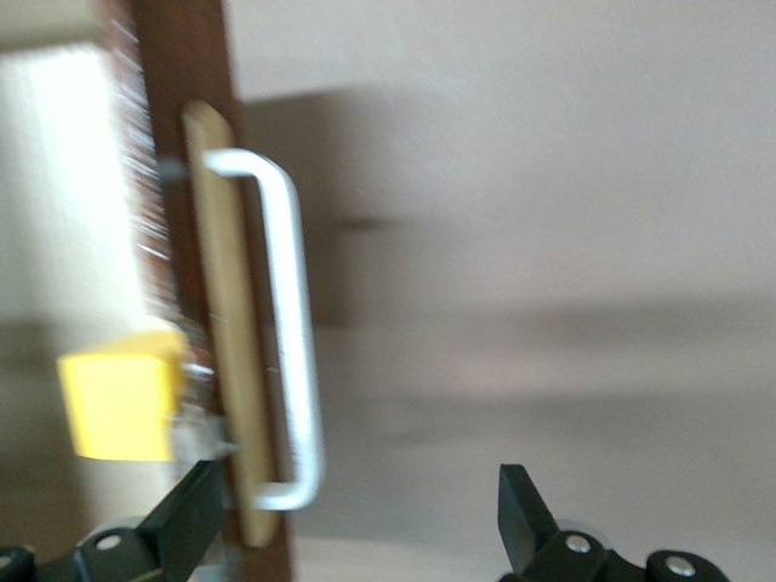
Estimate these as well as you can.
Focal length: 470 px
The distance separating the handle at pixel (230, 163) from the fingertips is 5 in.
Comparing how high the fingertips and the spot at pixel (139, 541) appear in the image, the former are higher.
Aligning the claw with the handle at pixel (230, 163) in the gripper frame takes 2 in left and 4 in up.
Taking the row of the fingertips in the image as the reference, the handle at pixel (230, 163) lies above it.
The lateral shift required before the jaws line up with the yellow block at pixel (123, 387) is 4 in left.
